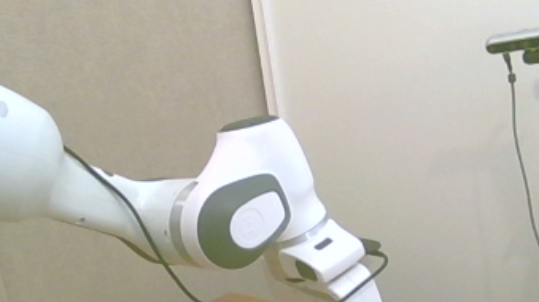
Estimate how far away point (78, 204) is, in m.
0.61
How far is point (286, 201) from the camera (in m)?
0.65
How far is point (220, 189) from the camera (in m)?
0.61
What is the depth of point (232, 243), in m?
0.60
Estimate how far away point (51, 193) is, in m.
0.51
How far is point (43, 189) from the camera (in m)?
0.49
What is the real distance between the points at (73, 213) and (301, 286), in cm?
27.4
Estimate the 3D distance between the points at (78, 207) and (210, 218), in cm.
13.4
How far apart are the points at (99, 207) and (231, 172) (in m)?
0.14
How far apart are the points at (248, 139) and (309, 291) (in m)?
0.20
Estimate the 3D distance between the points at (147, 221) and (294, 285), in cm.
19.9
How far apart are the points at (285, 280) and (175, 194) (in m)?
0.20
